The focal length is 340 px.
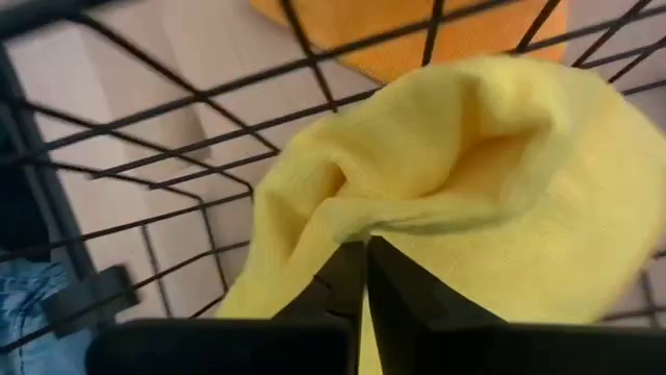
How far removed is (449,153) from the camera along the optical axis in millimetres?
109

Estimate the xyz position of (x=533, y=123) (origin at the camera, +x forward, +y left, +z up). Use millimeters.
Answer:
(100, -59, 19)

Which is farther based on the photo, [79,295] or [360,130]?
[79,295]

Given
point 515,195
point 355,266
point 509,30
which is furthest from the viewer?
point 509,30

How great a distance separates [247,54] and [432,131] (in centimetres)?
11.2

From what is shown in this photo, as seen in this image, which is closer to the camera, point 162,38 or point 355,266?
point 355,266

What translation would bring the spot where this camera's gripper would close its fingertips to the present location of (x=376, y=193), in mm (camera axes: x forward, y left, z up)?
(1, -3, 17)

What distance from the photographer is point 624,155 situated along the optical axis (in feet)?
0.41

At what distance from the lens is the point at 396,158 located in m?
0.11

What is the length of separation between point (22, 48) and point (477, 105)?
9.49 inches

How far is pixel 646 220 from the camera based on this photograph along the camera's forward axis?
12.7 centimetres

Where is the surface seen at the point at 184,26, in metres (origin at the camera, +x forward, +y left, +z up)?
(0.176, 0.078, 0.085)

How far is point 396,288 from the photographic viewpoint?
72 mm

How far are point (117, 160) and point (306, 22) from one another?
0.13 m

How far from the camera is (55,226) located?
19.6 centimetres

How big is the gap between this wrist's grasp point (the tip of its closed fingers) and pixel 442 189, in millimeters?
31

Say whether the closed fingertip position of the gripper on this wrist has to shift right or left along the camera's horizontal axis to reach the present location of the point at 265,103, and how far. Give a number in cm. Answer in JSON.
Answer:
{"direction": "left", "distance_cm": 4.6}

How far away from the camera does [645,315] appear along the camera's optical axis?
0.517 ft

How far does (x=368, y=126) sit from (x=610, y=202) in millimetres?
95

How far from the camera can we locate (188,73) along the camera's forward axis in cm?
17.8

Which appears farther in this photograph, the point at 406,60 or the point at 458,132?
the point at 406,60

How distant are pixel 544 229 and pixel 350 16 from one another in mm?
126

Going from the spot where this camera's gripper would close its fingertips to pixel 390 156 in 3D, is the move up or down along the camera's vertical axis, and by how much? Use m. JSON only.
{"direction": "up", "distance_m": 0.029}

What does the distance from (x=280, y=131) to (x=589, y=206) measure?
136 mm

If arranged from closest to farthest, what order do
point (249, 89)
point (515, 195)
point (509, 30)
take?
1. point (515, 195)
2. point (509, 30)
3. point (249, 89)

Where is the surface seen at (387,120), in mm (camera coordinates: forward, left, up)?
(108, -17, 22)

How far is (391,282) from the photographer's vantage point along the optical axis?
75mm
